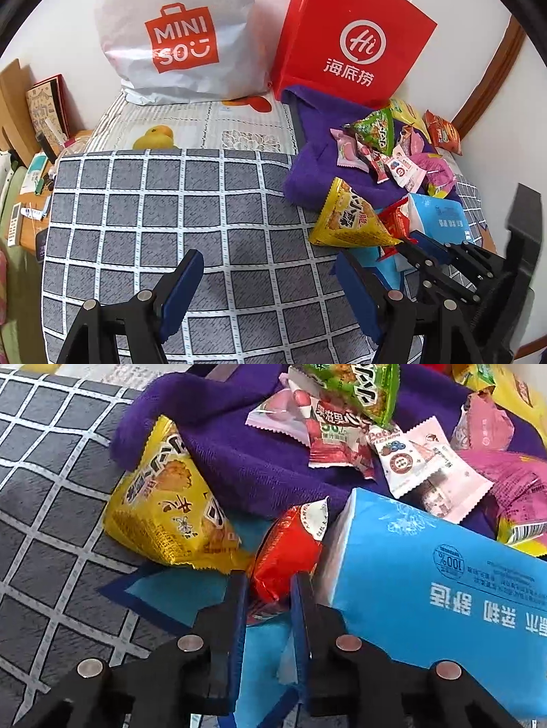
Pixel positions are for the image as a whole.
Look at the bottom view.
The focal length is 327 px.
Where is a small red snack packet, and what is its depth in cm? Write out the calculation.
Location: (286, 552)
Edges: (253, 624), (315, 501)
Size in pixels = sqrt((315 - 253)^2 + (624 - 501)^2) = 138 px
True size: about 5.9 cm
Depth = focal length * true size / size in pixels = 327 * 5.9 / 138 = 14.0 cm
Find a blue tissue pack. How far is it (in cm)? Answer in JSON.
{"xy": [454, 592], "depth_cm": 11.0}
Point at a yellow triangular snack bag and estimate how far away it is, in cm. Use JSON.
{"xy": [170, 508], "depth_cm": 12.6}
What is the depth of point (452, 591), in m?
0.110
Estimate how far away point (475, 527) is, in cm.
20.4
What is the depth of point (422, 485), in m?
0.201
